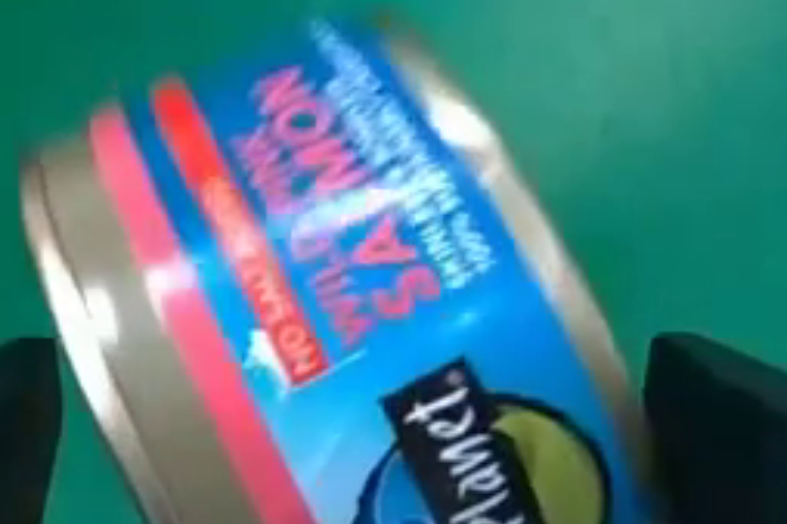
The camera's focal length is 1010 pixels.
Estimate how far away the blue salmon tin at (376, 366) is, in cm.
8.6
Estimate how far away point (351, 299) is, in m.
0.084
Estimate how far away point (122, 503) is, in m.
0.163
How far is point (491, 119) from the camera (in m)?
0.158
